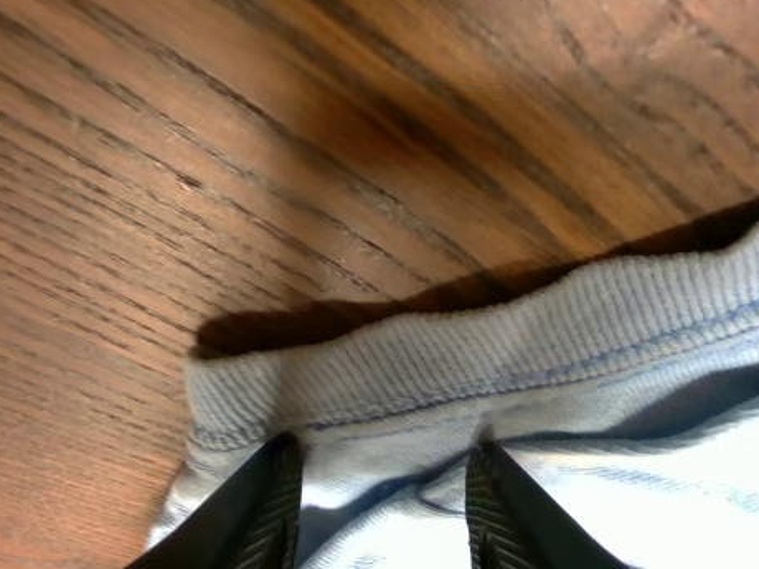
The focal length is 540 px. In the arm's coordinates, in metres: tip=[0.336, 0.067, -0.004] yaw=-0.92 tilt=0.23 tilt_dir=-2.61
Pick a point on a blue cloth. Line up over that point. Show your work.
Blue cloth: pixel (685, 390)
Where the gripper would land: (382, 451)
Error right in the image ≈ 0.049 m
Error up in the image ≈ 0.018 m
Image right, in the arm's axes = (cos(yaw), sin(yaw)) = (cos(-0.92), sin(-0.92)) = (0.606, -0.796)
Image up, in the arm's axes = (-sin(yaw), cos(yaw)) = (0.796, 0.606)
Move = error right × image right + error up × image up = 0.049 × (0.606, -0.796) + 0.018 × (0.796, 0.606) = (0.044, -0.028) m
Goal = tip + move = (0.336, 0.067) + (0.044, -0.028) = (0.380, 0.039) m
Distance to move = √(0.044² + (-0.028)²) = 0.052 m
Lined up before moving (within 0.02 m)? 0.052 ≥ 0.02, so no
